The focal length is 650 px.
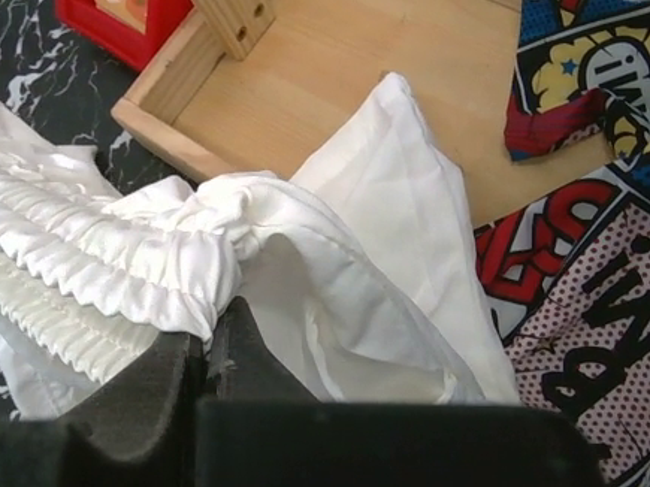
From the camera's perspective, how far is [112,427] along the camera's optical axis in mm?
72

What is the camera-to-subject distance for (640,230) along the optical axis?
12.22 inches

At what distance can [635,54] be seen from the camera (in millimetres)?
405

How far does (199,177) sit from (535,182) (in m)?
0.22

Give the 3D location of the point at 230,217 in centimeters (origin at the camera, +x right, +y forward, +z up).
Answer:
(-2.1, 14.1, 0.6)

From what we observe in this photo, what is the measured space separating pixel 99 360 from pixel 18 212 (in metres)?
0.05

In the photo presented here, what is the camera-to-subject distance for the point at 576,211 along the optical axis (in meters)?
0.33

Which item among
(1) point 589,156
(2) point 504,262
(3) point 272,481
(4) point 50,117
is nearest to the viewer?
(3) point 272,481

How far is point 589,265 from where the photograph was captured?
1.056 ft

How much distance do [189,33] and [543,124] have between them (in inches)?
9.69

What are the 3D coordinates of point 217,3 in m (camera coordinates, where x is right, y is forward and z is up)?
(-0.074, 0.433, 0.163)

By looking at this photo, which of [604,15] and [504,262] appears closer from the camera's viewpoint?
[504,262]

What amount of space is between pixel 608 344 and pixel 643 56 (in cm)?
18.4

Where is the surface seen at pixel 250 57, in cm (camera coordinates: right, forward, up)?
(-5.8, 49.2, 14.3)

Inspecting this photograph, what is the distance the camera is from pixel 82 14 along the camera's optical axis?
50.0cm

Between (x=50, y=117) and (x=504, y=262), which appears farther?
(x=50, y=117)

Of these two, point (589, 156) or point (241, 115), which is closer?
point (589, 156)

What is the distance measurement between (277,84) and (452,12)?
13.4cm

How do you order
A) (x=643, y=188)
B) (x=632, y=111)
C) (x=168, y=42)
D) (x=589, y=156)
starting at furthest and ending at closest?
(x=168, y=42) → (x=589, y=156) → (x=632, y=111) → (x=643, y=188)

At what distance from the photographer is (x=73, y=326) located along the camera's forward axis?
15.1 cm

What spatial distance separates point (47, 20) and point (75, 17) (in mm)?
71

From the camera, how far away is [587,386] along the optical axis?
33.1cm

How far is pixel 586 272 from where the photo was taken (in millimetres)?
323
